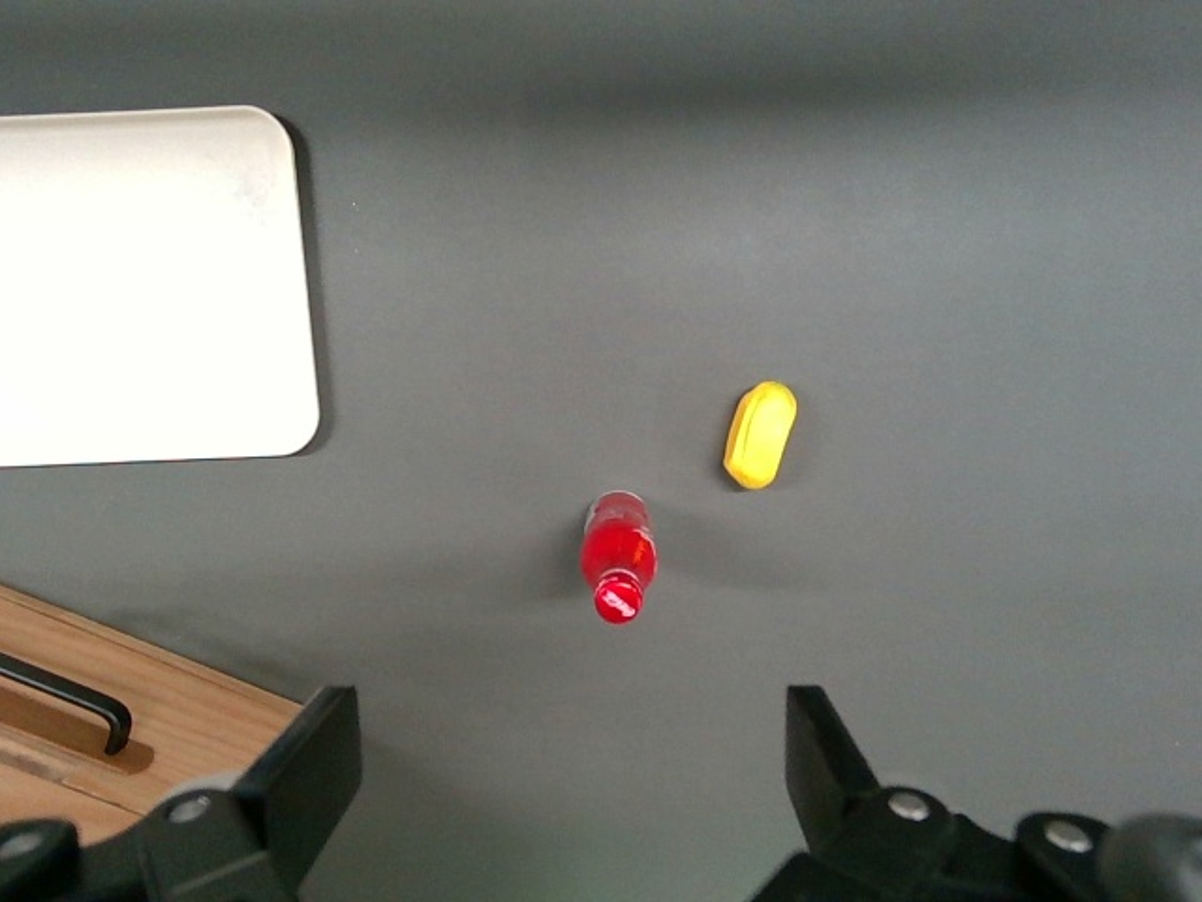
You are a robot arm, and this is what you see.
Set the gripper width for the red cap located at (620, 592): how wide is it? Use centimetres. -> 2.8 centimeters.
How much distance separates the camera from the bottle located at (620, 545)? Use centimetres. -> 47.3 centimeters.
